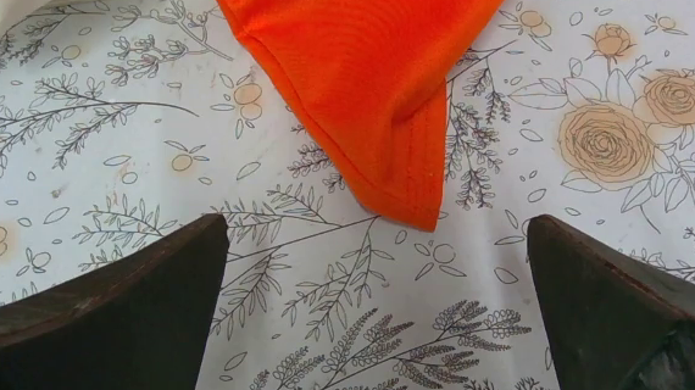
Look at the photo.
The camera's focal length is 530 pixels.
How far are the gripper fingertips from the orange shirt at (x=370, y=11) in meters? 0.116 m
